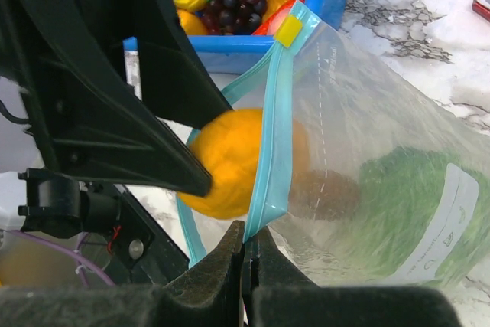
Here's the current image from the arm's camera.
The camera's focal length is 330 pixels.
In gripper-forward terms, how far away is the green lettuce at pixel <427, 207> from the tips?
2.7 cm
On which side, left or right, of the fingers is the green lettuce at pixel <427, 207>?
right
